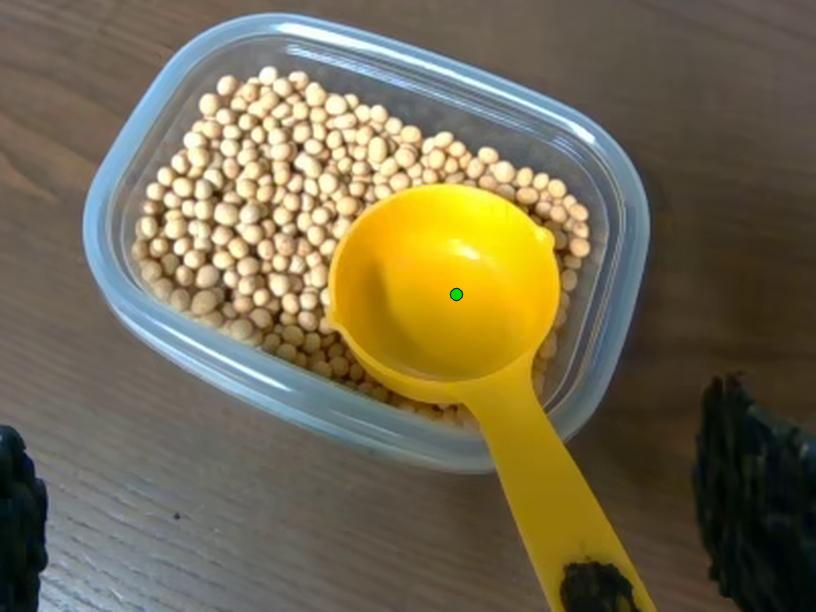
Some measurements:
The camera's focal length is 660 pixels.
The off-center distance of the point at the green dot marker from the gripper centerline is 4 cm to the right.
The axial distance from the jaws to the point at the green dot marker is 12 cm.
